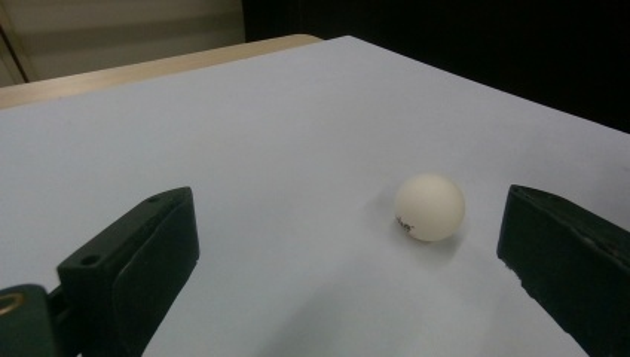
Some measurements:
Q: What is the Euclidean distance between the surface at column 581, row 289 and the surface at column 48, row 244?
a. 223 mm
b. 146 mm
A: a. 223 mm
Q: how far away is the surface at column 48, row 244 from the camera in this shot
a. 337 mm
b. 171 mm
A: b. 171 mm
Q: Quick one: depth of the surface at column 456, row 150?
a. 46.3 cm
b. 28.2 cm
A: b. 28.2 cm
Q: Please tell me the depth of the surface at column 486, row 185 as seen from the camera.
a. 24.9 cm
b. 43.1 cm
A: a. 24.9 cm
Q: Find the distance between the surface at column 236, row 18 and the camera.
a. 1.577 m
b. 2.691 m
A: a. 1.577 m
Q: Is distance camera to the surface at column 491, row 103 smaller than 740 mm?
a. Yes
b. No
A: a. Yes
